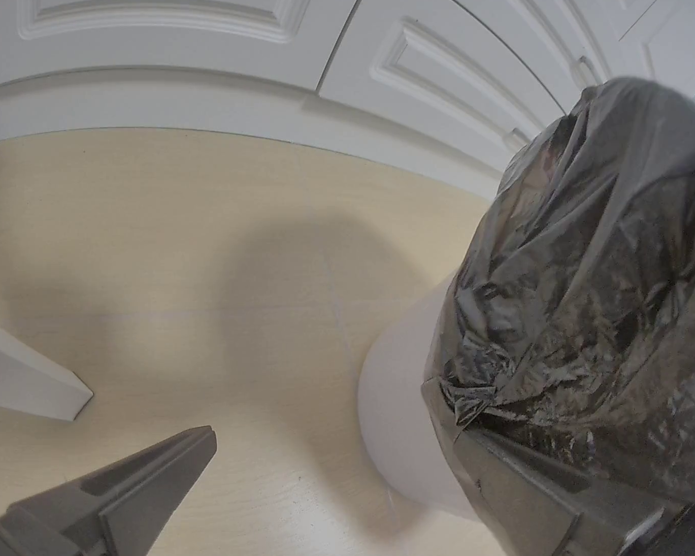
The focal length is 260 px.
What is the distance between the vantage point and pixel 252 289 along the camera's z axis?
0.711ft

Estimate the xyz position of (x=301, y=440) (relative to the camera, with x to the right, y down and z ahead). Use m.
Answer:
(-0.033, 0.118, 0.168)

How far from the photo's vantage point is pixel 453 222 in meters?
0.448

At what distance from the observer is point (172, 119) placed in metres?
0.267

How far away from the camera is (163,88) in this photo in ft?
0.749

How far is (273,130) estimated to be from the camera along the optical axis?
334mm

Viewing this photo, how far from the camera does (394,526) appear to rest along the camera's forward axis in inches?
6.14

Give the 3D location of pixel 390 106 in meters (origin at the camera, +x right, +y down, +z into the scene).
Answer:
(0.062, -0.243, 0.339)

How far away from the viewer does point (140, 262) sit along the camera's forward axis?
0.182m

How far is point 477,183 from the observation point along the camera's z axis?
0.540m

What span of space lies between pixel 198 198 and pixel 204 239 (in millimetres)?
55

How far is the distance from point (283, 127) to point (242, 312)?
271mm

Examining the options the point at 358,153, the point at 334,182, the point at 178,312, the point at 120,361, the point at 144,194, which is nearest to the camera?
the point at 120,361

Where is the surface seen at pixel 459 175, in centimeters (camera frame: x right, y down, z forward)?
(23.0, -21.4, 50.9)

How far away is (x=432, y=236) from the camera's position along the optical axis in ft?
1.278

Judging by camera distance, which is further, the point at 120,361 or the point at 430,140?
the point at 430,140

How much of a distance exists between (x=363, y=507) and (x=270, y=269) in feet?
0.708

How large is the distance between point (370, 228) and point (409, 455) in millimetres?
257

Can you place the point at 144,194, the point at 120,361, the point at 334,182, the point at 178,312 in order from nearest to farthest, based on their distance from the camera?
the point at 120,361 → the point at 178,312 → the point at 144,194 → the point at 334,182

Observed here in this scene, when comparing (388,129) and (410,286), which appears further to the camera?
(388,129)

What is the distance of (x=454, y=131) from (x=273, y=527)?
0.545 m

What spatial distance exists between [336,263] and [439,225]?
22.6 cm

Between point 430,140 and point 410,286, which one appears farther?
point 430,140
